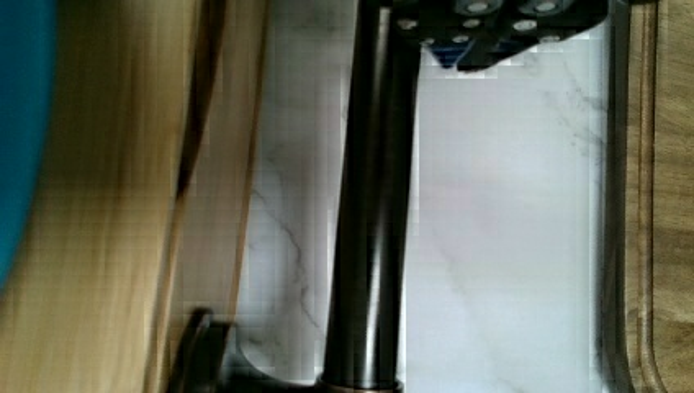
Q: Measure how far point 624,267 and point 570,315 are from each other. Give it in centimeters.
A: ~3.2 centimeters
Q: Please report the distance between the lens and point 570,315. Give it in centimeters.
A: ~23.1 centimeters
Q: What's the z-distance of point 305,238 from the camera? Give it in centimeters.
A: ~21.9 centimeters
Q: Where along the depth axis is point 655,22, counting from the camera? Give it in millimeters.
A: ~245 millimeters
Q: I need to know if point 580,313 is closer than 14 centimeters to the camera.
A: no
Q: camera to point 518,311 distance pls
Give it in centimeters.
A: ~22.9 centimeters
